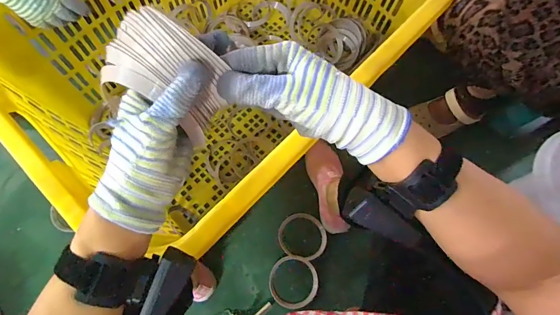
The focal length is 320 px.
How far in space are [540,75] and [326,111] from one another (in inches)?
20.84

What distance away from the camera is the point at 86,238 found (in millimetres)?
231

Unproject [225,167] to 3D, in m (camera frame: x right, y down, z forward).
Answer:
(-0.143, 0.025, 0.825)

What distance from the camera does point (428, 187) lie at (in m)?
0.270

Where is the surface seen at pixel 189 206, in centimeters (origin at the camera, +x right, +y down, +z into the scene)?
(-22.5, 12.2, 78.7)

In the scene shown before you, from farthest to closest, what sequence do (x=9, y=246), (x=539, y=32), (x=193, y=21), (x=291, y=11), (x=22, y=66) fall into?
1. (x=291, y=11)
2. (x=193, y=21)
3. (x=9, y=246)
4. (x=22, y=66)
5. (x=539, y=32)

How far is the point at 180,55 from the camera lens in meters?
0.242

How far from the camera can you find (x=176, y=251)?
11.16 inches

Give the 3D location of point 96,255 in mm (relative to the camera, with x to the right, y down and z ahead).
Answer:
(-137, 73, 231)

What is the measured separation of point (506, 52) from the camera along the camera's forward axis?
1.735 feet

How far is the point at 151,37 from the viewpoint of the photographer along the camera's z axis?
0.801 ft

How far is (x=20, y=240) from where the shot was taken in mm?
757

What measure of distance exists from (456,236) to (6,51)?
0.772 meters

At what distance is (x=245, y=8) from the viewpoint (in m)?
1.001

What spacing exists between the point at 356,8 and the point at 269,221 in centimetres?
62.8

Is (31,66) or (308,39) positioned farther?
(308,39)

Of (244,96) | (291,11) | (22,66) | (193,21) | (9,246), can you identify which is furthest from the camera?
(291,11)

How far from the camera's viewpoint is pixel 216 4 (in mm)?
952

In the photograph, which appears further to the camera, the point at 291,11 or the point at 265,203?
the point at 291,11

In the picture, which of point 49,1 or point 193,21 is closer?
point 49,1

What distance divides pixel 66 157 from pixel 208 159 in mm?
384

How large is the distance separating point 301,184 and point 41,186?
22.02 inches

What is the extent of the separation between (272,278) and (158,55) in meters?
0.621
